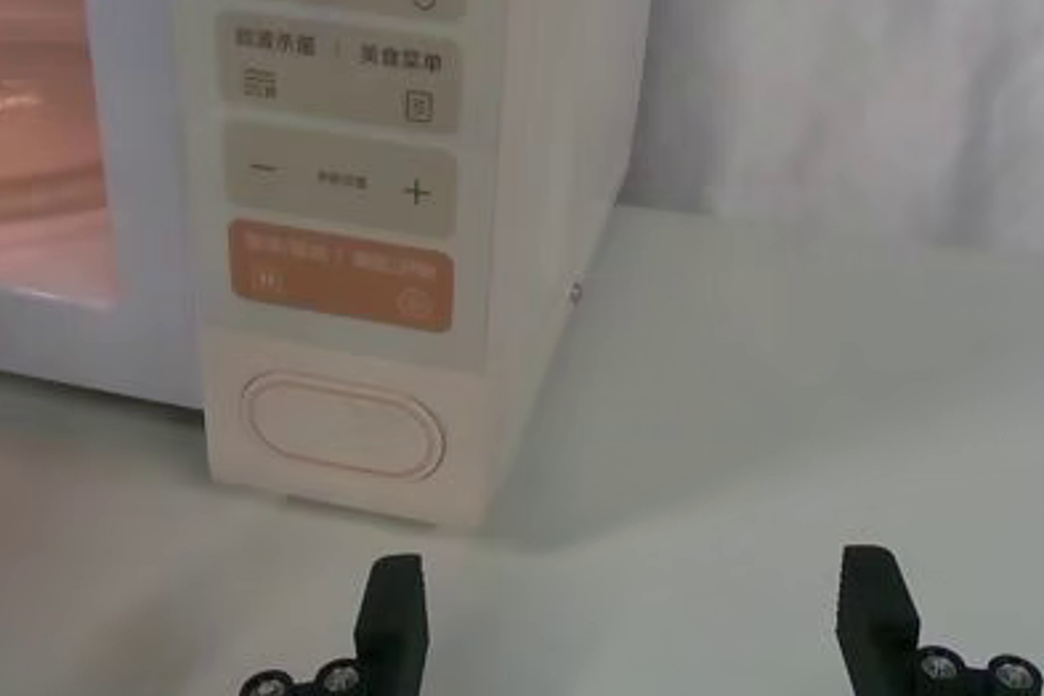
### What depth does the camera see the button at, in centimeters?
about 28.0 cm

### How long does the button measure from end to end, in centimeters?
about 5.7 cm

